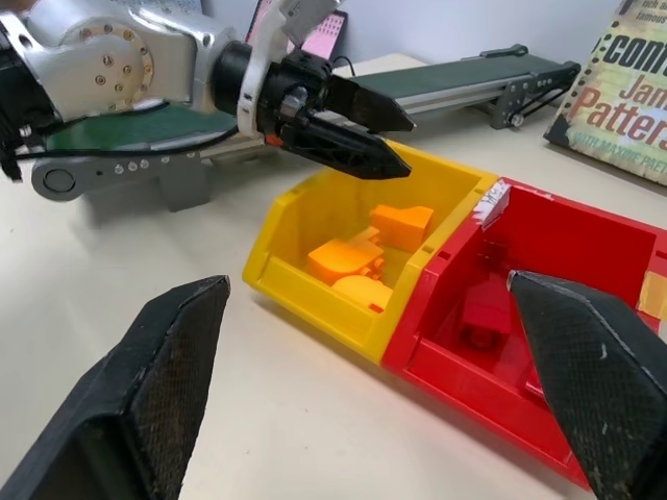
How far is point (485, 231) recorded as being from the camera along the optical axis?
1.001ft

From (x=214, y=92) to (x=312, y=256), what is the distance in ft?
0.44

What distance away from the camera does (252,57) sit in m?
0.24

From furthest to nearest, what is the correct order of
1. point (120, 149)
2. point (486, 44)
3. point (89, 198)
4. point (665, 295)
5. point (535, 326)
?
point (486, 44) > point (89, 198) > point (120, 149) > point (665, 295) > point (535, 326)

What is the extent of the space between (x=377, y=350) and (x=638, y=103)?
1.501ft

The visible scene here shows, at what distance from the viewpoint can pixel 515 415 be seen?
0.21 metres

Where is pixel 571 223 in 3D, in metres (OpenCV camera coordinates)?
(0.177, -0.019, 0.296)

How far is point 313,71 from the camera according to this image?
253mm

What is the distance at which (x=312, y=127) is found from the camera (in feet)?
0.81

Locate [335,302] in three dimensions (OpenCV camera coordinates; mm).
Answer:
(4, 34, 263)

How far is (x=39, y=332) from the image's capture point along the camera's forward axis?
28.9 centimetres

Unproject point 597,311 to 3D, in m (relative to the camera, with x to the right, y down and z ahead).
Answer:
(0.048, 0.011, 0.072)

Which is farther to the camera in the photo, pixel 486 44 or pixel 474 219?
pixel 486 44

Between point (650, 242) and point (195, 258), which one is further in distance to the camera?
point (195, 258)

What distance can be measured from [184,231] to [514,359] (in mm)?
294

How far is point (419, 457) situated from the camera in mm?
229

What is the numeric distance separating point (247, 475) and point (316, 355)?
85mm

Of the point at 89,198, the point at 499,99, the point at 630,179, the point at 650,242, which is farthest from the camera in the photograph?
the point at 499,99

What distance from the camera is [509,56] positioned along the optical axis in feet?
2.06

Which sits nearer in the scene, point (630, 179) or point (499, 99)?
point (630, 179)

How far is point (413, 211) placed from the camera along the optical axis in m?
0.35

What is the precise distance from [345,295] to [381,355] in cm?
4.4

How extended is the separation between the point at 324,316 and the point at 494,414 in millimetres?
112
